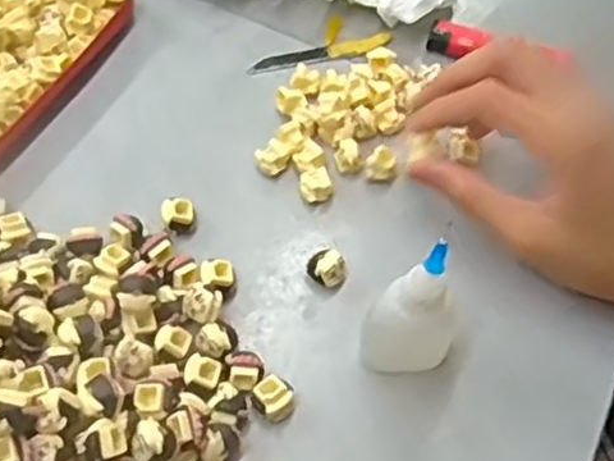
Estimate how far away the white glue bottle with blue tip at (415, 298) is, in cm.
30.4
